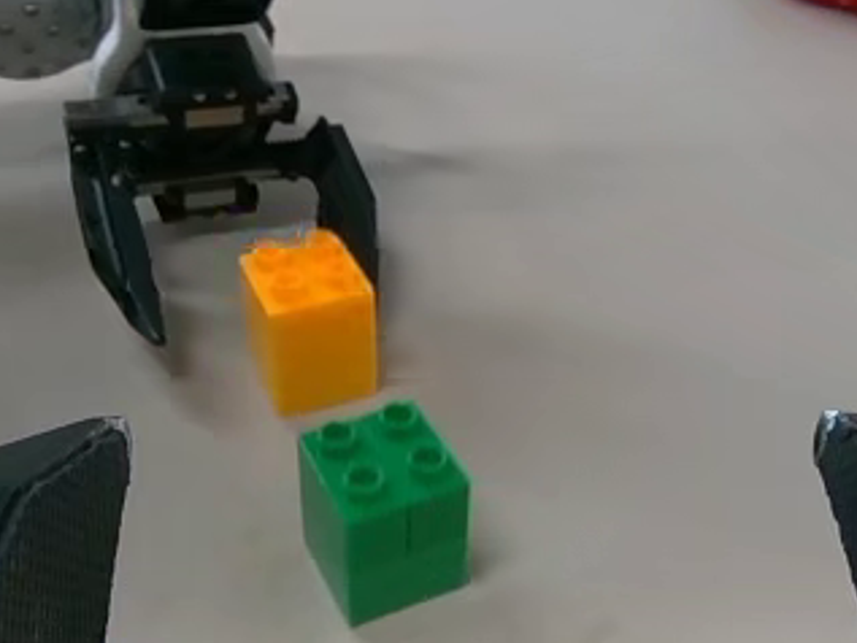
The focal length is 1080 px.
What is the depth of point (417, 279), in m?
0.354
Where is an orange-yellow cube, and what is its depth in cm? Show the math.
Position in the image: (306, 287)
Edge pixels: (251, 334), (375, 308)
Size in pixels = √((375 - 251)² + (334 - 308)²) = 127 px
Physical size ≈ 3.5 cm
Depth = focal length × physical size / size in pixels = 1080 × 3.5 / 127 = 29.8 cm
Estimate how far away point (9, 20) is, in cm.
35.8
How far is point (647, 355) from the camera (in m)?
0.321
